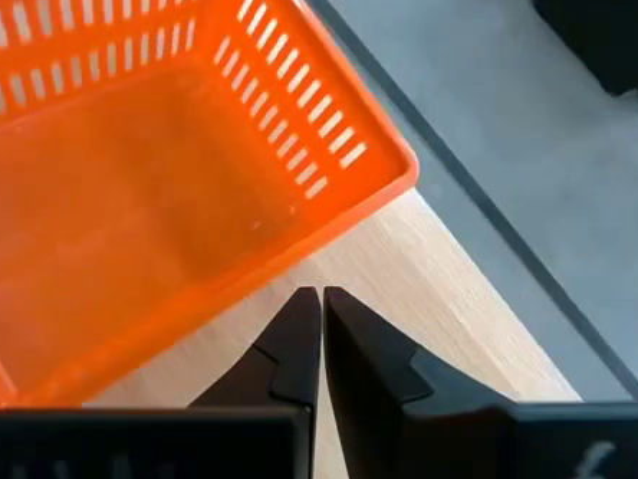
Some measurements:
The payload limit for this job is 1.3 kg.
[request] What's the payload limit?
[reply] 1.3 kg
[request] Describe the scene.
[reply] An orange plastic basket with slotted sides sits on a light wooden surface, with nothing obvious inside it. Black gripper fingers reach in from the bottom. Beyond the wood's edge is a grey surface with a dark line across it, and a black object is at the top right.
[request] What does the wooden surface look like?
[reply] It is pale with a fine, light grain.
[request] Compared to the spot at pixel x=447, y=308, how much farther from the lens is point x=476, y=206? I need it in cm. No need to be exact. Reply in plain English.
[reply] It's 119 centimetres farther away.
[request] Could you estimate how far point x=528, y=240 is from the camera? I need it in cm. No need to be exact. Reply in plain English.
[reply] Estimated at 160 centimetres.
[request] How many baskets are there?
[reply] Just one.
